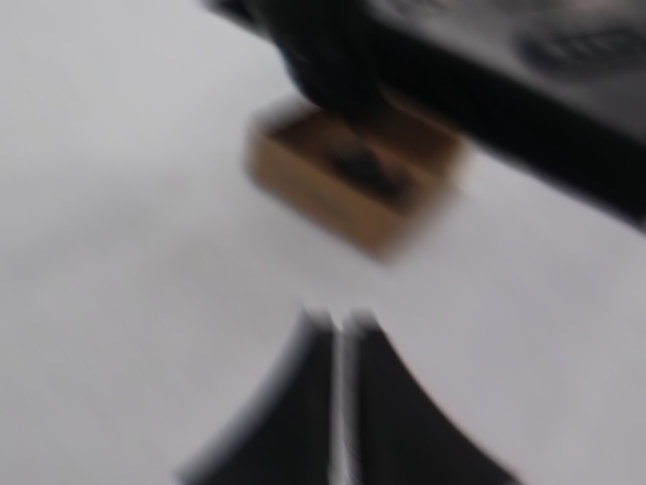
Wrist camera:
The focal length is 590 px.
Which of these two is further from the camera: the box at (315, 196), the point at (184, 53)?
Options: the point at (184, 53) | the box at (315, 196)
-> the point at (184, 53)
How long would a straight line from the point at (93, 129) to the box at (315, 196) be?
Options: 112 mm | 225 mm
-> 225 mm
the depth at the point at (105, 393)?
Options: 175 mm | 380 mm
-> 380 mm
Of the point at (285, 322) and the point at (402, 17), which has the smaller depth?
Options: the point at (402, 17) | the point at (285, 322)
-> the point at (285, 322)
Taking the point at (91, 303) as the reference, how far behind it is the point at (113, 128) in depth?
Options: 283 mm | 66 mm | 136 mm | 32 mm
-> 136 mm
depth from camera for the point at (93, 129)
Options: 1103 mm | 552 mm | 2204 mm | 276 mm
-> 552 mm
